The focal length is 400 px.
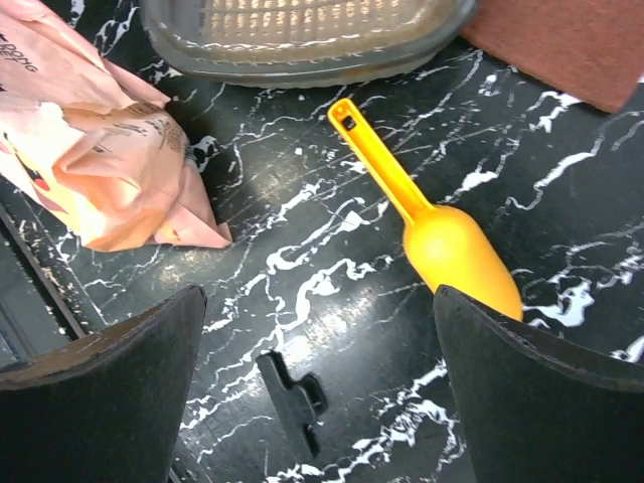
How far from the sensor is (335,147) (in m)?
0.350

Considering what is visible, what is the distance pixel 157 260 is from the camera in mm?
381

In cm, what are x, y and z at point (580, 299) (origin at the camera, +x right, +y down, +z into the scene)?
(20.1, 4.2, 30.9)

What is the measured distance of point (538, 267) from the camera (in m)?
0.316

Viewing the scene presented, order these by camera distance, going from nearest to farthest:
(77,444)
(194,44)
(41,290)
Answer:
(77,444) → (194,44) → (41,290)

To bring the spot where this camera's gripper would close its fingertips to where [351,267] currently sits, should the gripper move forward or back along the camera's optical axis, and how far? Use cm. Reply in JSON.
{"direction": "forward", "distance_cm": 19.6}

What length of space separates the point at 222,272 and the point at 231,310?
36 mm

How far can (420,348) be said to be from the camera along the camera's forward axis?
13.08 inches

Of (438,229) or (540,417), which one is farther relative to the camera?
(438,229)

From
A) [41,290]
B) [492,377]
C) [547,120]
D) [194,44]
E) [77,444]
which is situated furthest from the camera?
[41,290]

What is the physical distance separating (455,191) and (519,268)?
3.19 inches

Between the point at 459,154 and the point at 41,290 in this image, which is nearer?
the point at 459,154

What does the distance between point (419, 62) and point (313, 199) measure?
0.455 feet

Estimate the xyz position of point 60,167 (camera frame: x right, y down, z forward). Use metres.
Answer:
(-0.153, -0.045, 0.225)

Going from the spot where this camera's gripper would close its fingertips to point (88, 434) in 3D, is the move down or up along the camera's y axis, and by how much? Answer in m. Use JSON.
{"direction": "down", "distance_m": 0.017}

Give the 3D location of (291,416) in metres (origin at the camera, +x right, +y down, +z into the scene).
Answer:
(-0.031, 0.151, 0.349)

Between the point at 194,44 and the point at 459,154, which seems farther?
the point at 459,154

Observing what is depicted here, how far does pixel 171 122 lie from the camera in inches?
12.47

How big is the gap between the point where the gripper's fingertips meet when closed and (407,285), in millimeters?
200

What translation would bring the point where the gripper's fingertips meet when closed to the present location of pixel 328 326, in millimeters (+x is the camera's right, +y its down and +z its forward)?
(4, 52, 198)

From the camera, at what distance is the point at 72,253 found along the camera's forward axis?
1.312 feet

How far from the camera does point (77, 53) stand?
0.304m

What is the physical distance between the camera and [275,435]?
35.5 cm

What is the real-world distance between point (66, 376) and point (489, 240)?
313 millimetres

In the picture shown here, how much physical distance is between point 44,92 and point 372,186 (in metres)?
0.258

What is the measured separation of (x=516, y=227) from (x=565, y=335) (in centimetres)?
9.3

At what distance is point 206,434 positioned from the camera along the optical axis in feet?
1.207
